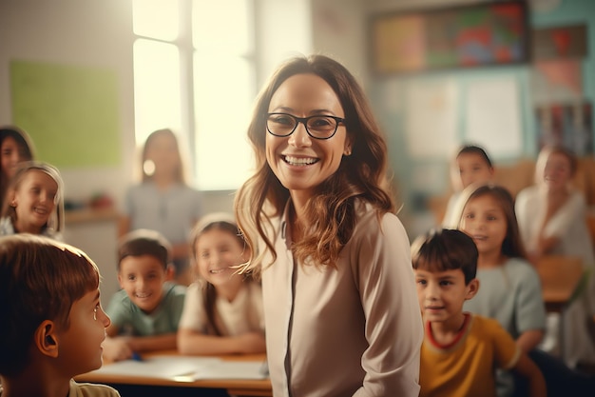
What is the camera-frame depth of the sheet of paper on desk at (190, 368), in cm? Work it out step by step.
Opposite edges: (97, 370), (265, 375)
Actual span across the view ≈ 35.2 cm
Span in the image = √((265 - 97)² + (375 - 370)²) = 168 px
Focal length ≈ 750 px
Depth = focal length × actual span / span in the image = 750 × 35.2 / 168 = 157.1 cm
